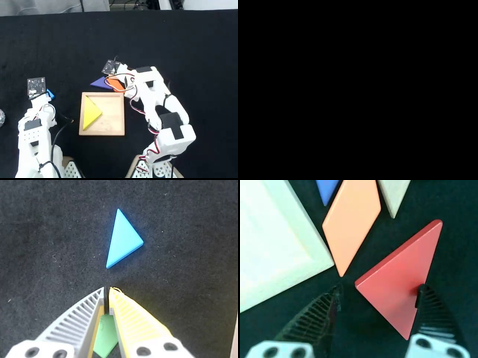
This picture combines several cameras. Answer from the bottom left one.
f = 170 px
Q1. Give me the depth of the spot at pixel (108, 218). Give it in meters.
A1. 0.137 m

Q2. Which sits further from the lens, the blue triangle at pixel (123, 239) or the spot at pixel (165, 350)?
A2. The blue triangle at pixel (123, 239)

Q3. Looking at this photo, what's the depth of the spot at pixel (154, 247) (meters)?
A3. 0.132 m

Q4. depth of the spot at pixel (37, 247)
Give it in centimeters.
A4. 14.1 cm

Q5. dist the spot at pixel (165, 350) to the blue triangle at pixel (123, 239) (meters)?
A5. 0.079 m

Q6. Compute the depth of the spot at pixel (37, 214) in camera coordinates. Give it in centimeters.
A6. 14.3 cm

